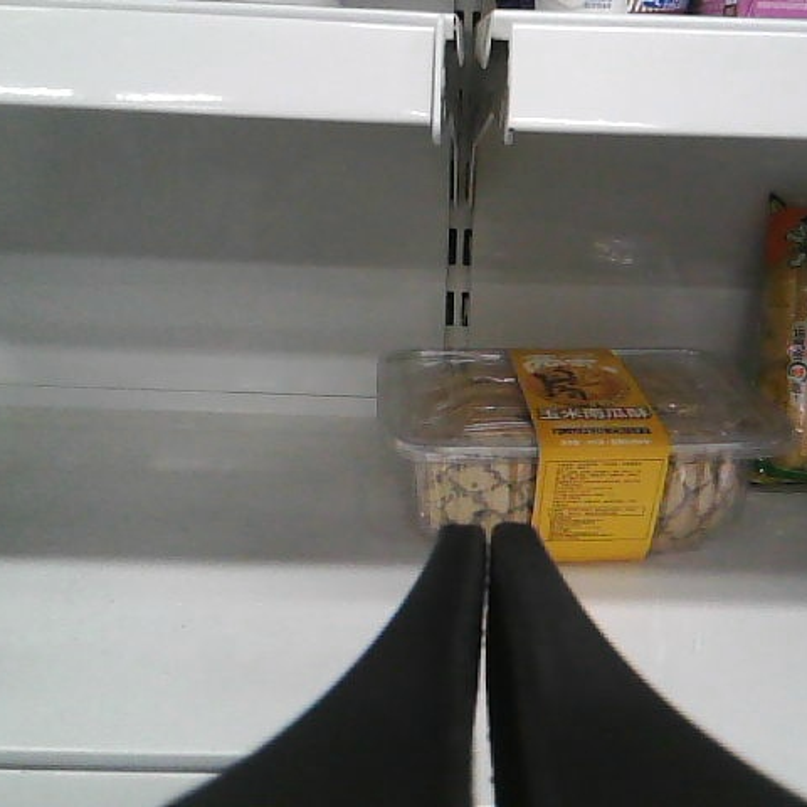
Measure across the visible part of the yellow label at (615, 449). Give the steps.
True size: about 7.2 cm
Edges: (540, 459), (670, 442)
Size in the image = sqrt((670 - 540)^2 + (459 - 442)^2) = 131 px
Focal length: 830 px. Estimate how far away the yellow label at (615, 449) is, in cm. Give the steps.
Distance = focal length * true size / size in the image = 830 * 7.2 / 131 = 45.6 cm
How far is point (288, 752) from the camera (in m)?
0.064
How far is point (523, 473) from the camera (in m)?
0.456
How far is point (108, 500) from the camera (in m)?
0.548
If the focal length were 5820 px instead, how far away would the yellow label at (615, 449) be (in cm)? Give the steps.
Distance = focal length * true size / size in the image = 5820 * 7.2 / 131 = 319.9 cm
